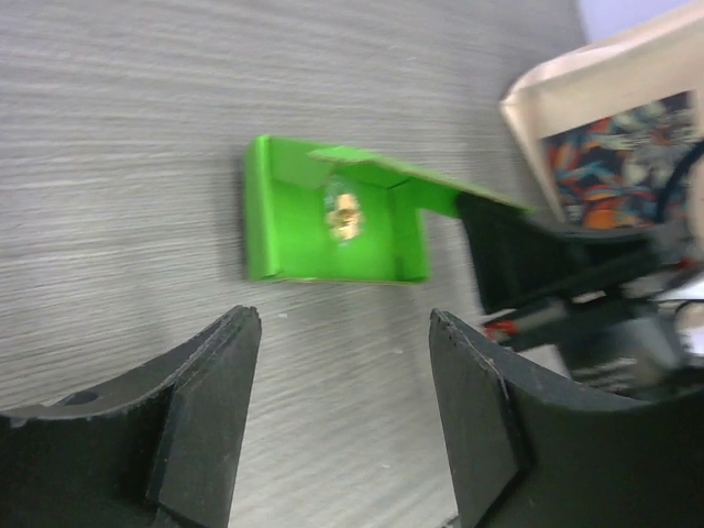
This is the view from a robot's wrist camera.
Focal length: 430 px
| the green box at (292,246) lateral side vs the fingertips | left |
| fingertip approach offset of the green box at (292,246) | 10.4 centimeters |
